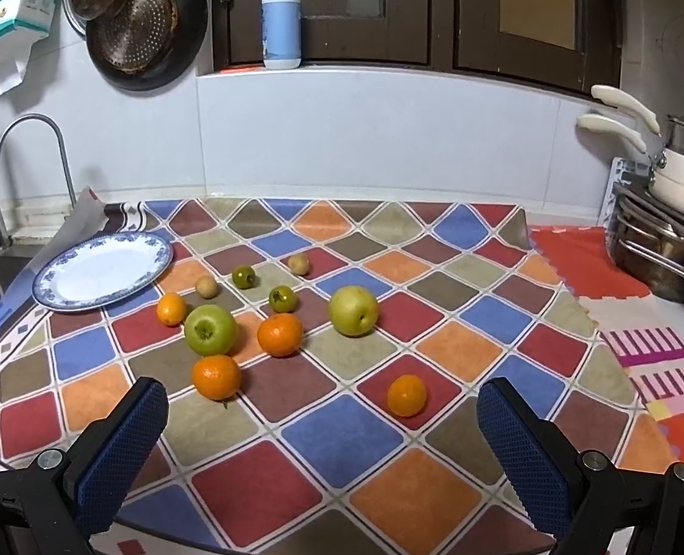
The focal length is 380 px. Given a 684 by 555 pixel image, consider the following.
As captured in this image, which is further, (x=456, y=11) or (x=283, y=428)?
(x=456, y=11)

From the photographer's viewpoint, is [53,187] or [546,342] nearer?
[546,342]

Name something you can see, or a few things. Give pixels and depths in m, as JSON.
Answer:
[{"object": "checked cloth", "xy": [439, 354], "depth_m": 0.346}, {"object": "yellow-green apple", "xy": [352, 310], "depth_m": 0.344}, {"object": "plate", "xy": [62, 296], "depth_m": 0.390}, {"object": "small orange", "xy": [171, 309], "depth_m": 0.355}, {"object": "green apple", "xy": [209, 330], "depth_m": 0.313}]

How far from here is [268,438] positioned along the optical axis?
0.851ft

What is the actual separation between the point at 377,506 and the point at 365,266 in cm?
31.9

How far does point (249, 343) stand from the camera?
1.157 feet

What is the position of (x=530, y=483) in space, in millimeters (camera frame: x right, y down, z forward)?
(46, 49, 72)

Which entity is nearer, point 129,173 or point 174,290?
point 174,290

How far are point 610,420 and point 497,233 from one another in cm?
36.4

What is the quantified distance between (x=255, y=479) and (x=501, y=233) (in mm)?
502

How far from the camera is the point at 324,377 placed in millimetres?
318

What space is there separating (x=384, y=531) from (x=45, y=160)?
0.820 metres

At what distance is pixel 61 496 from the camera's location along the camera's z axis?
4.9 cm

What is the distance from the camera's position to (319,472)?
0.236 meters

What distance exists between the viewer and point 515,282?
45.8 cm

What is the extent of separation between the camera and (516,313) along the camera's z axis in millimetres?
401

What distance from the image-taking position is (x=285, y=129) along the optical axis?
54.0 cm

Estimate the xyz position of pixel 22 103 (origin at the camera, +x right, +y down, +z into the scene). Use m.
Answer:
(-0.636, -0.349, 0.485)
